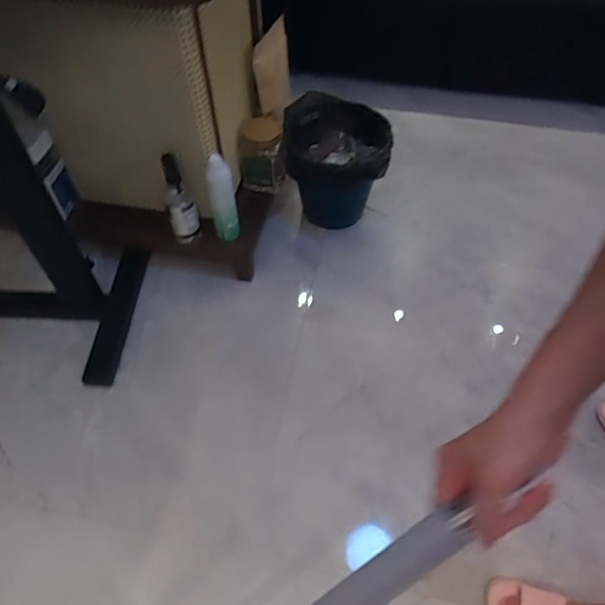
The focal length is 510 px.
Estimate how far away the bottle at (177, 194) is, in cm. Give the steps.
Edges: (170, 152), (188, 242)
True span ≈ 21.6 cm
Apparent span = √((188 − 170)² + (242 − 152)²) = 92 px
Depth = focal length × true span / apparent span = 510 × 21.6 / 92 = 119.7 cm
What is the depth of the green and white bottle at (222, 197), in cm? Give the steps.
Edges: (214, 152), (230, 241)
True span ≈ 21.1 cm
Apparent span = √((230 − 214)² + (241 − 152)²) = 90 px
Depth = focal length × true span / apparent span = 510 × 21.1 / 90 = 119.6 cm
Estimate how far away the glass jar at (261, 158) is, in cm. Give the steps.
Edges: (260, 115), (266, 192)
True span ≈ 20.3 cm
Apparent span = √((266 − 260)² + (192 − 115)²) = 77 px
Depth = focal length × true span / apparent span = 510 × 20.3 / 77 = 134.5 cm
